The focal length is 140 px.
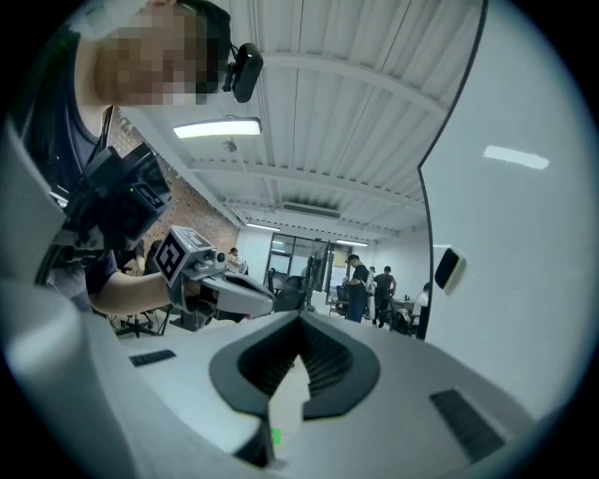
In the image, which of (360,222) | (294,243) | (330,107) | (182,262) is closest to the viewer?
(182,262)

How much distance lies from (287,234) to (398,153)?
3788 mm

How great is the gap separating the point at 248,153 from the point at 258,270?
3550 mm

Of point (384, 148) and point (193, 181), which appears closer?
point (384, 148)

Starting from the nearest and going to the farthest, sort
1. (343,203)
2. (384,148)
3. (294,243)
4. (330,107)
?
1. (330,107)
2. (384,148)
3. (343,203)
4. (294,243)

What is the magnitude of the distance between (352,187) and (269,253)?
3.29 meters

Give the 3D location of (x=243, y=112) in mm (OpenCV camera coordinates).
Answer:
(-702, -1583, 1382)

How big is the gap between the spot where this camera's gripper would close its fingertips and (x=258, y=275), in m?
4.80

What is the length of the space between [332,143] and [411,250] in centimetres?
367.4

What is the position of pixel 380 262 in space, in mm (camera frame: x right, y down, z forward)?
(2981, 925, 4735)

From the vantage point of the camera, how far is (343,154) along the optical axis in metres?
1.91

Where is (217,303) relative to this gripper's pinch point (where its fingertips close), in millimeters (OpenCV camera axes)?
(-102, 36, 58)

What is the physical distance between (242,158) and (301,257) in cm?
336.4

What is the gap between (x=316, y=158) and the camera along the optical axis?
82.27 inches

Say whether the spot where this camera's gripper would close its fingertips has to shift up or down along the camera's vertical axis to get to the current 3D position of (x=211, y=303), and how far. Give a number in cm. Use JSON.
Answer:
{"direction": "down", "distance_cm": 4.0}

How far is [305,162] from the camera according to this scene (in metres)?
2.22

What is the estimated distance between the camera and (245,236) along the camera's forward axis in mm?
4682

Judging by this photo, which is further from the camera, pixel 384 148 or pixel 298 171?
pixel 298 171

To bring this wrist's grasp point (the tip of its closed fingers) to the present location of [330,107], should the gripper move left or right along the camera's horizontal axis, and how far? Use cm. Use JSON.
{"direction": "right", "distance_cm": 36.3}

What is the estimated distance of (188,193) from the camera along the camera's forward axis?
2487 mm

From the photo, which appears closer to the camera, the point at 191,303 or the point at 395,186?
the point at 191,303

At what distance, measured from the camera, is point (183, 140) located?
5.872 feet

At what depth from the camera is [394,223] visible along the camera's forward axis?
3.70 metres

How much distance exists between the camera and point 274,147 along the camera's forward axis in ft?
6.47

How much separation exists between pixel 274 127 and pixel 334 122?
79.2cm

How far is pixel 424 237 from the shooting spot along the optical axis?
306.9 centimetres

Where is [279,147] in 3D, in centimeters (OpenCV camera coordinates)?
(-30.7, -139.5, 196.7)
